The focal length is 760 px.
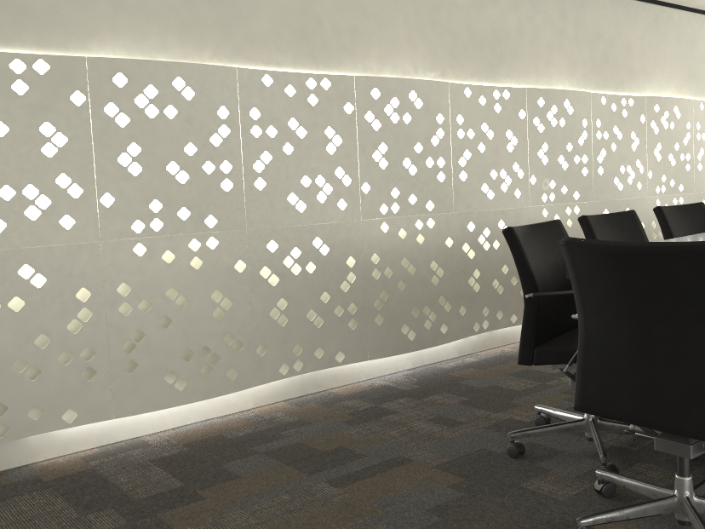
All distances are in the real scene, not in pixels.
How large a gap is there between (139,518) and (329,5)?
2.27m

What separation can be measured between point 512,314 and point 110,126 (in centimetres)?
237

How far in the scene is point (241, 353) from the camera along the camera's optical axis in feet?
10.1

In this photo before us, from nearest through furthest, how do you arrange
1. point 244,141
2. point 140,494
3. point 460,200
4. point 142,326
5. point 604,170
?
point 140,494 → point 142,326 → point 244,141 → point 460,200 → point 604,170

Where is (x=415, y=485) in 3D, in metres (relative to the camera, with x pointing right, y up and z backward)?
(0.19, -0.67, -2.29)

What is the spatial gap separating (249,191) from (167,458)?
3.57ft

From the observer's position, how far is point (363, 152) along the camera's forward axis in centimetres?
343

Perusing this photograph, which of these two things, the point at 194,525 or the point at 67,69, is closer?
the point at 194,525

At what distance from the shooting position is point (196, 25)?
9.75 ft

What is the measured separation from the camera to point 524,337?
2.41 meters

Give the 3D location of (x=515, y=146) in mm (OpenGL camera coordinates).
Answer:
(884, 637, -4063)

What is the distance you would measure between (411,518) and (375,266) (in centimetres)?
160

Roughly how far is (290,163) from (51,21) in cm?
105

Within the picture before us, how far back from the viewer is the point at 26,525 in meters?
2.17

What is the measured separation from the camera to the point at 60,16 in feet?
8.72

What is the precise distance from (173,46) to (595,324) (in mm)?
1944

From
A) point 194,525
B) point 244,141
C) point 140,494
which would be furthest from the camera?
point 244,141

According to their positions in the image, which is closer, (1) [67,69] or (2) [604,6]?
(1) [67,69]

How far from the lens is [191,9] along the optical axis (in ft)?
9.69

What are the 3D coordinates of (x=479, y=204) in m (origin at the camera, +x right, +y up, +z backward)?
(0.66, 0.31, -3.89)

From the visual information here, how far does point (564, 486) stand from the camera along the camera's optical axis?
2217 millimetres

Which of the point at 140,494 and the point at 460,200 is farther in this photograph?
the point at 460,200

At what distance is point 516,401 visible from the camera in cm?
309
